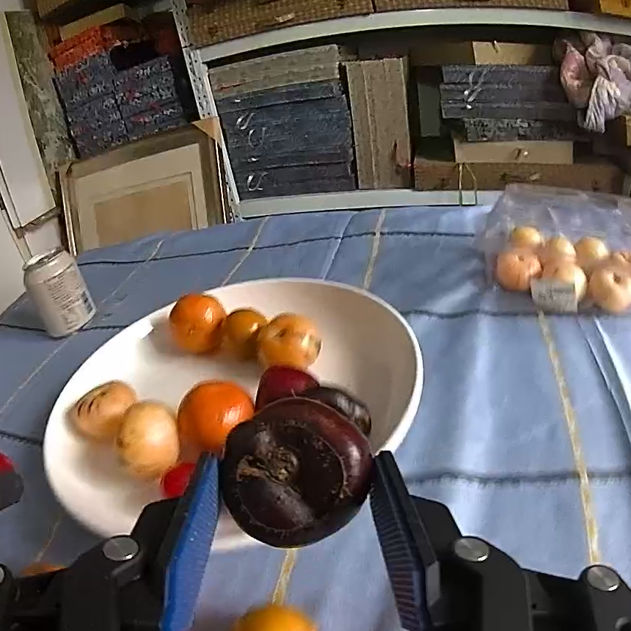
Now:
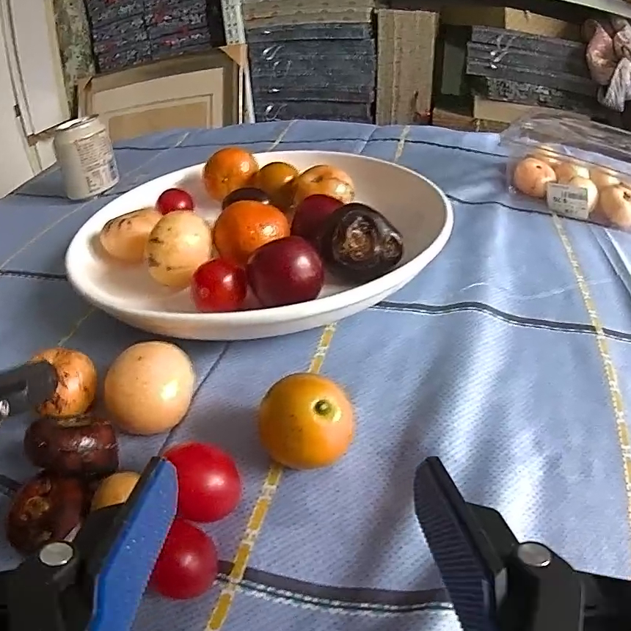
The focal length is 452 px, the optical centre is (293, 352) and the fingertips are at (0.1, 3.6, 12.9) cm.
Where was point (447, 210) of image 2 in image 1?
[418, 357]
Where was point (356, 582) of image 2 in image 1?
out of view
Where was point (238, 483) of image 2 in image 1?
out of view
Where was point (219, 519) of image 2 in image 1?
out of view
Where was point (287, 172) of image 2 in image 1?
[253, 319]
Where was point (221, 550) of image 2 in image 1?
out of view
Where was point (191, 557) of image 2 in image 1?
out of view
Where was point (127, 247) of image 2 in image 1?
[99, 429]
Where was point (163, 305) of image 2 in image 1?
[135, 501]
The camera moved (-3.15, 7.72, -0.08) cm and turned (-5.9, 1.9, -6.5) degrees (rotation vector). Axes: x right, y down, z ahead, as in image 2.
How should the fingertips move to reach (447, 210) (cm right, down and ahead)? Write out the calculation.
In image 1: (418, 357)
Lens distortion: too large to triangulate
Estimated depth ≈ 26.2 cm
Right of the camera ≈ 9.7 cm
Down from the camera ≈ -9.0 cm
Offset = (right, down, depth) - fingertips = (9.7, -9.0, 26.2) - (0.1, 3.6, 12.9) = (9.6, -12.6, 13.3) cm
Would closing now pinch that exact spot? no
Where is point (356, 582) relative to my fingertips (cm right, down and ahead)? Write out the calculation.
In image 1: out of view, so can't triangulate
Estimated depth ≈ 14.0 cm
Right of the camera ≈ 2.1 cm
Down from the camera ≈ 7.9 cm
Offset = (right, down, depth) - fingertips = (2.1, 7.9, 14.0) - (0.1, 3.6, 12.9) = (2.0, 4.3, 1.1) cm
Would closing now pinch that exact spot? no
